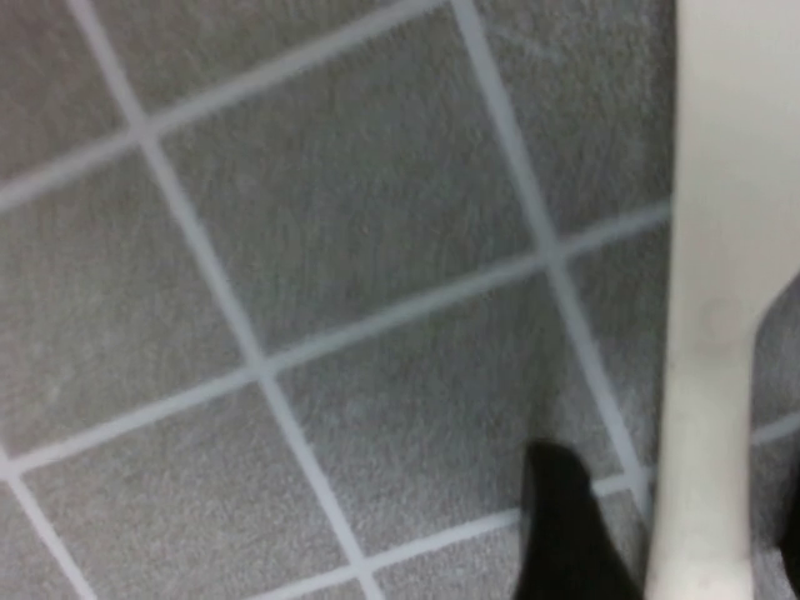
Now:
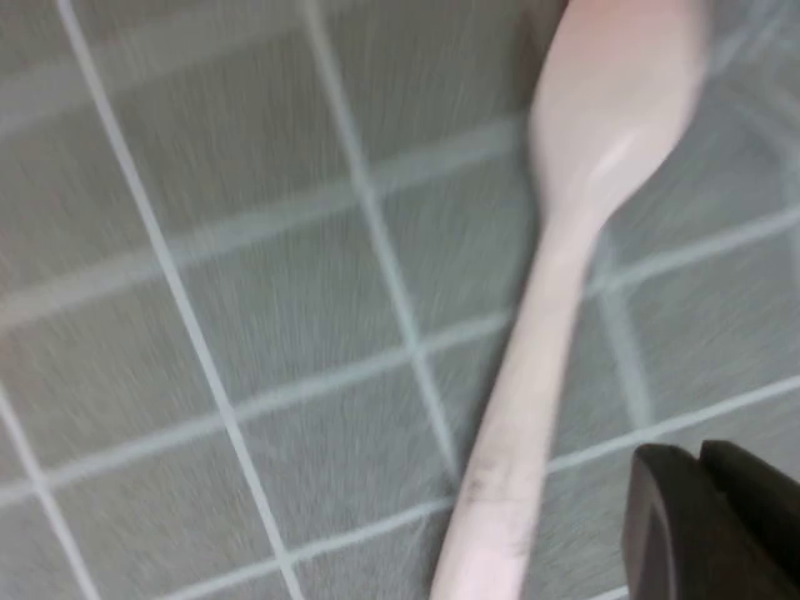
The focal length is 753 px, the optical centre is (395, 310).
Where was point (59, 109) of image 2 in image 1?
out of view
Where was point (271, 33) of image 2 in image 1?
out of view
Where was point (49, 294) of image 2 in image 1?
out of view
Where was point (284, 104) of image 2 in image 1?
out of view
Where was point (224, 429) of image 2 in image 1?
[477, 59]
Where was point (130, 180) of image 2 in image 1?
out of view
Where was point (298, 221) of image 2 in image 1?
out of view
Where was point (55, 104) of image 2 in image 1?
out of view
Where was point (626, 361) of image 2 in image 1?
out of view
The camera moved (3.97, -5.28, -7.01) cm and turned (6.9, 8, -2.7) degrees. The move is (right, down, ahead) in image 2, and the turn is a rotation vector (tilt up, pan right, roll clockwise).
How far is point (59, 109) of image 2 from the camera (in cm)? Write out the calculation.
Same point in image 1: out of view, so can't triangulate
Depth ≈ 16.8 cm
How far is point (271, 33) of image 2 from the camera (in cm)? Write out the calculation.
Same point in image 1: out of view, so can't triangulate
Depth ≈ 16.7 cm
